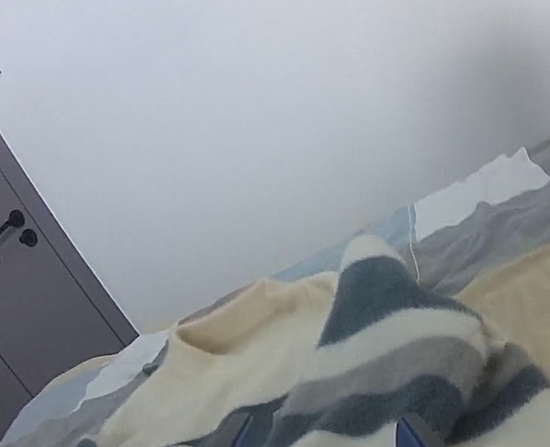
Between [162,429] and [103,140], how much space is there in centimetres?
96.3

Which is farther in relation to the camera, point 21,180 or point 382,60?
point 21,180

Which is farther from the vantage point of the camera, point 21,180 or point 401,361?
point 21,180

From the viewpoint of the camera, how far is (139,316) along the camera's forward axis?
1.499 meters

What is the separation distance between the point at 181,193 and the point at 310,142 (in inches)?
13.37

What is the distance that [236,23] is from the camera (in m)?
1.235

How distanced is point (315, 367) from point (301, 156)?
926mm

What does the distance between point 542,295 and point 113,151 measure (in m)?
1.176

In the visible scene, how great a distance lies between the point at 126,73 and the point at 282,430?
3.642 feet

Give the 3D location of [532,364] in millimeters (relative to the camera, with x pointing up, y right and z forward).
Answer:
(-84, 158, 312)

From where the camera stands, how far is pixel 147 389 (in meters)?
0.630

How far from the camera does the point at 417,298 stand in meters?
0.383

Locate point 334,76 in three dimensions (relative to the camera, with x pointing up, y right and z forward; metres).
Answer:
(0.332, 0.128, 1.240)

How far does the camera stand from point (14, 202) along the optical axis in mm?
1448

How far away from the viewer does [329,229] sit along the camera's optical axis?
1341 millimetres

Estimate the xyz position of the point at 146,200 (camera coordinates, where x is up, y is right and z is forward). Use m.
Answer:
(0.062, -0.322, 1.391)

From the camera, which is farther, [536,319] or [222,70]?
[222,70]

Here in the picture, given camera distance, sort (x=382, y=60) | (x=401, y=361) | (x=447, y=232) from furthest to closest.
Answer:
1. (x=382, y=60)
2. (x=447, y=232)
3. (x=401, y=361)

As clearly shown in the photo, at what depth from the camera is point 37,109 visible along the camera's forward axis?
1.359m

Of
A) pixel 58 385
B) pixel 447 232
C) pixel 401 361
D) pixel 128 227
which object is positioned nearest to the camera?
pixel 401 361

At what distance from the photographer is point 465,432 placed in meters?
0.291

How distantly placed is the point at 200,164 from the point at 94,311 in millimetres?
531

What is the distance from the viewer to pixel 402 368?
0.337 meters
